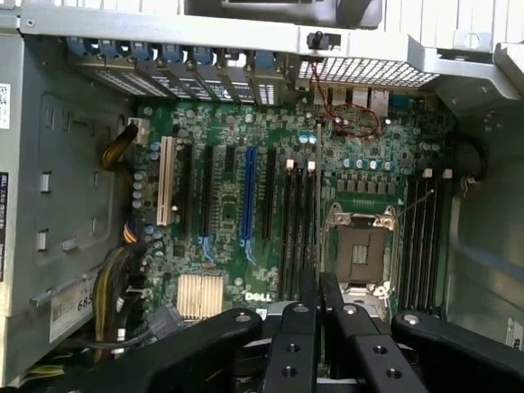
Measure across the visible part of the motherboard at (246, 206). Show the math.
Physical span ≈ 31.6 cm
Opposite edges: (131, 210), (447, 201)
Apparent span = √((447 − 131)² + (210 − 201)²) = 316 px
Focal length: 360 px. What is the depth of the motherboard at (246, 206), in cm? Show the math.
Distance from the camera = focal length × physical span / apparent span = 360 × 31.6 / 316 = 36.0 cm
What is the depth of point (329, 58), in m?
0.211
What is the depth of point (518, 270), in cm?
26.3
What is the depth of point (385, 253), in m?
0.362
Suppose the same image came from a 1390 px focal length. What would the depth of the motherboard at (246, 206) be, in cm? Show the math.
Distance from the camera = focal length × physical span / apparent span = 1390 × 31.6 / 316 = 139.0 cm
